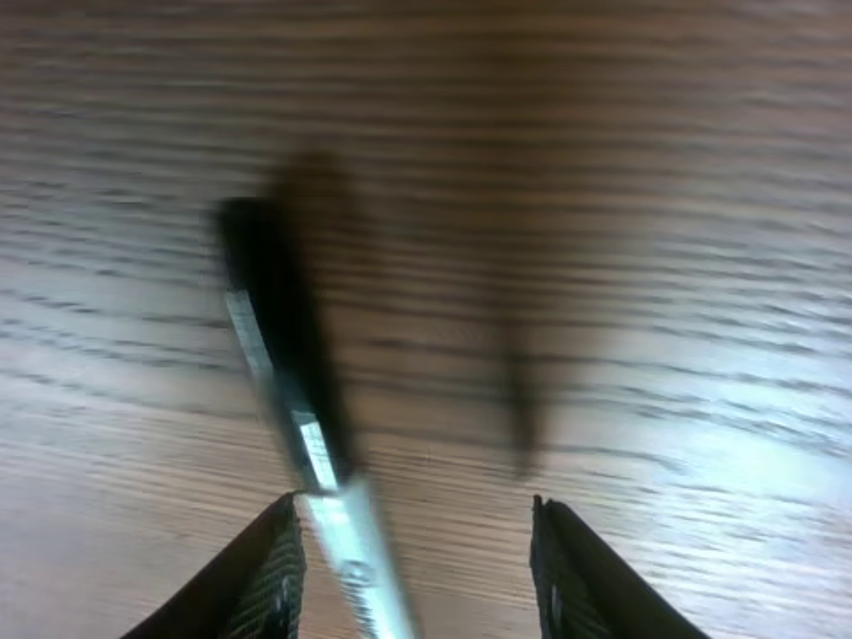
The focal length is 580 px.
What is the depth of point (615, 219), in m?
0.08
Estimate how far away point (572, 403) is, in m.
0.10
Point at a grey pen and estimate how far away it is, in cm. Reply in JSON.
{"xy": [270, 300], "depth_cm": 9.4}
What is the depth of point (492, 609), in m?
0.13
